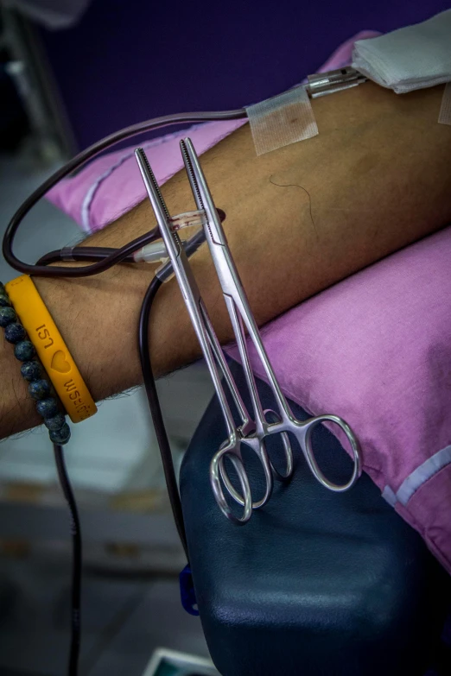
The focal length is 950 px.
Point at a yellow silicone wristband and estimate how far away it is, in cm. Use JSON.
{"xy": [50, 349], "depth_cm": 39.7}
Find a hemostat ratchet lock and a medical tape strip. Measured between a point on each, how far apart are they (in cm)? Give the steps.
Hemostat ratchet lock: pixel (220, 367), depth ~ 38.5 cm
Medical tape strip: pixel (282, 120), depth ~ 44.2 cm
Gap across the image ~ 11.6 cm
Depth gap = 44.2 - 38.5 = 5.7 cm
Distance = sqrt(gap across the image**2 + depth gap**2) = sqrt(11.6**2 + 5.7**2) = 12.9 cm
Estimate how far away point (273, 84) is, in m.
0.643
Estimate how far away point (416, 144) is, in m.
0.433
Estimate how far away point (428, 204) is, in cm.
43.5
